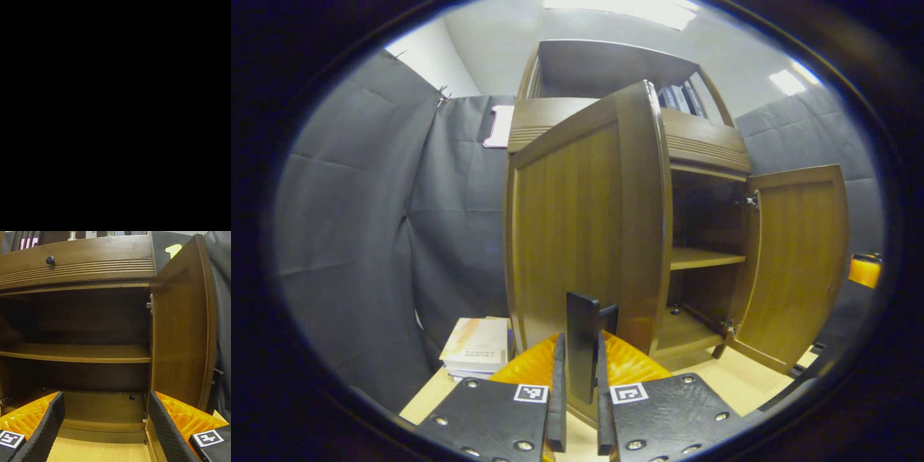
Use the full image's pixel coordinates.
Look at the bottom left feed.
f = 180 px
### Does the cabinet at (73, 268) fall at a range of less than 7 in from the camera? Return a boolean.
false

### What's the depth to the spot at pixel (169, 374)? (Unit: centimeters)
Depth: 30.1 cm.

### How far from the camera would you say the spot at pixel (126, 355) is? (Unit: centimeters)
Roughly 48.9 cm.

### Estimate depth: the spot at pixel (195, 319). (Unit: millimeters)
Looks like 185 mm.

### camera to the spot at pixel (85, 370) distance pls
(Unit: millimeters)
Estimated at 832 mm.

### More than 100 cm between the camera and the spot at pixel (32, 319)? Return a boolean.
false

